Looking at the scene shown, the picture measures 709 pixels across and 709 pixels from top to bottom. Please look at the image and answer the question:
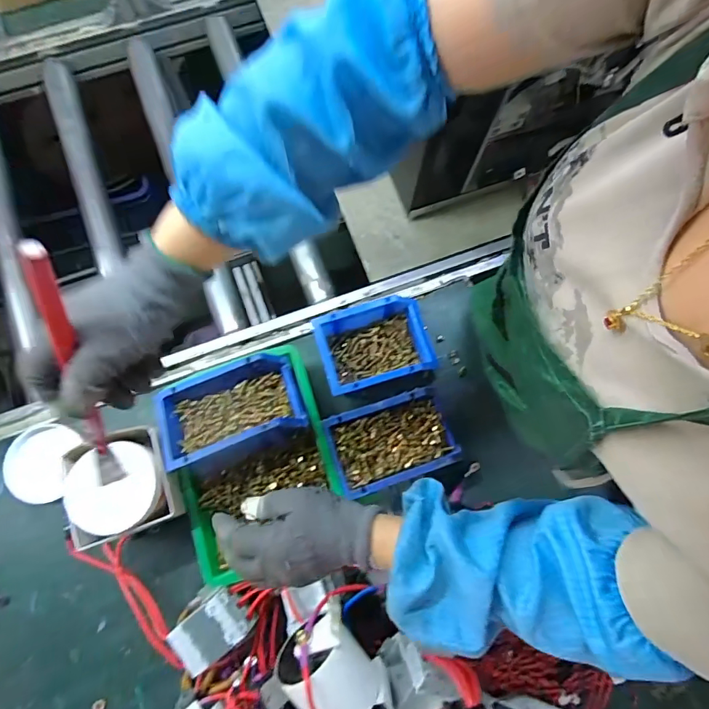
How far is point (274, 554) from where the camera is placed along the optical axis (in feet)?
1.21

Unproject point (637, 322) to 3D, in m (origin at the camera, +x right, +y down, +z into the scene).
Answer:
(0.142, -0.016, 0.223)

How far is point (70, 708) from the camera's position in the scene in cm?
52.8

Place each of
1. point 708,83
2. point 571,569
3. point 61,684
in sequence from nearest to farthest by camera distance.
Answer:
point 708,83, point 571,569, point 61,684

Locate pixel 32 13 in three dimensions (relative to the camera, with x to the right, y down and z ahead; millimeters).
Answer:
(-556, -589, 767)

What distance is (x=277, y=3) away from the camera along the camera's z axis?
0.81 m

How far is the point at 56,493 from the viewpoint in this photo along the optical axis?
1.902 feet

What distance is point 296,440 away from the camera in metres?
0.57

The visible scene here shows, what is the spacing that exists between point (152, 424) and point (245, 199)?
347 mm

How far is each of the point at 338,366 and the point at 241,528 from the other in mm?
280

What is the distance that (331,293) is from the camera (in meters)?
0.69

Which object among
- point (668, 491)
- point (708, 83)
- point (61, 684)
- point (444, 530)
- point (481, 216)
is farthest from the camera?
point (481, 216)

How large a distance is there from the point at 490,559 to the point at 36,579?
568 mm

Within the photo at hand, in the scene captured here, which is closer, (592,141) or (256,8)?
(592,141)

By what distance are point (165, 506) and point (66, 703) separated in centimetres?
27.2

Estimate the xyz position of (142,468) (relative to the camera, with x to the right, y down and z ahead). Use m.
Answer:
(-0.238, 0.128, 0.499)

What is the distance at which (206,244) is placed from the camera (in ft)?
0.98

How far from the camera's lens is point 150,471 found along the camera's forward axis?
1.639 feet

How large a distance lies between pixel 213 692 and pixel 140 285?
1.656 feet

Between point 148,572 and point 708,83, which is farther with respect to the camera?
point 148,572

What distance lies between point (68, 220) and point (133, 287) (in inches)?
48.53

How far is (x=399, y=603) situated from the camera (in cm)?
34.6

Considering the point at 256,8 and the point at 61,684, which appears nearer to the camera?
the point at 61,684
